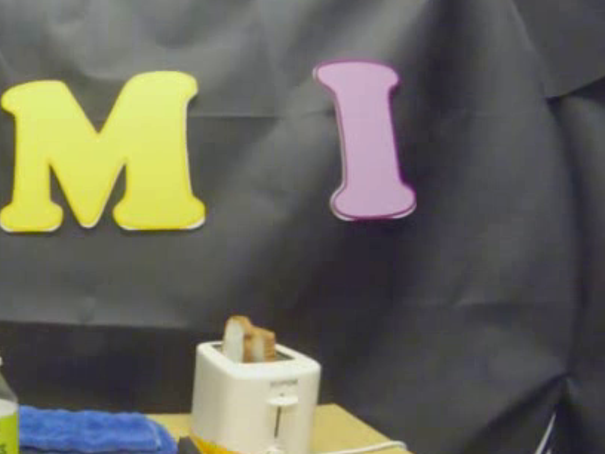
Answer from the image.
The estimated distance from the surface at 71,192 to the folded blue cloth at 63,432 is 17.1 inches.
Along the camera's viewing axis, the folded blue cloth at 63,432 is 20.6 inches out.
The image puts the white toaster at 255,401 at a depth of 19.7 inches.
